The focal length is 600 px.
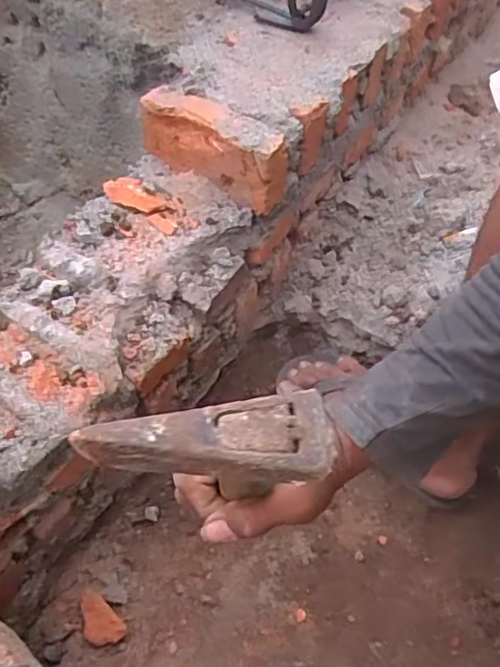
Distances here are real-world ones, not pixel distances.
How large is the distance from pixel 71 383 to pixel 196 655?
288mm

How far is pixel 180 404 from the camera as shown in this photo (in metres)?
0.639

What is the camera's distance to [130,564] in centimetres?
60.3

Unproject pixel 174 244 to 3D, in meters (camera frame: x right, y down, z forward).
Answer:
(-0.074, -0.086, 0.582)

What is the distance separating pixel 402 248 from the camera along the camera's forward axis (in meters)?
0.738

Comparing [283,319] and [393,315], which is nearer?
[393,315]

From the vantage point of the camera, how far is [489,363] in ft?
1.227

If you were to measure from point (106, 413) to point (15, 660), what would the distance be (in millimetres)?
232

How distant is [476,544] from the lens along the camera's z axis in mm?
649

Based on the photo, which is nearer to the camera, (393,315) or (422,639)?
(422,639)

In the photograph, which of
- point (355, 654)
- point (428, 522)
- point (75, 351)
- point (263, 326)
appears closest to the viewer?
point (75, 351)

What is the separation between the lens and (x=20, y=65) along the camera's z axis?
2.555ft

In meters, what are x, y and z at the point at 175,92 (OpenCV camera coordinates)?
(-0.076, -0.243, 0.602)

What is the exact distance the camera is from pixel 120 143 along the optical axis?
73.8cm

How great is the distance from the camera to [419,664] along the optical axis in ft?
1.883

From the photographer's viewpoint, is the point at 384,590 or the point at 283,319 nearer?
the point at 384,590

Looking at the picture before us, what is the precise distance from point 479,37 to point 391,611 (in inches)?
35.66

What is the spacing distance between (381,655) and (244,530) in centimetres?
32.4

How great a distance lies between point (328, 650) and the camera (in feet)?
1.905

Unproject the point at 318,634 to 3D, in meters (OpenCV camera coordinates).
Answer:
(0.066, 0.291, 0.589)

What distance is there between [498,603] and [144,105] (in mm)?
608

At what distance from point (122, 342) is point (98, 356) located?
41mm

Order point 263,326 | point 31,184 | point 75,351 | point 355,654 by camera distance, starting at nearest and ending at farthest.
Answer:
point 75,351
point 355,654
point 263,326
point 31,184
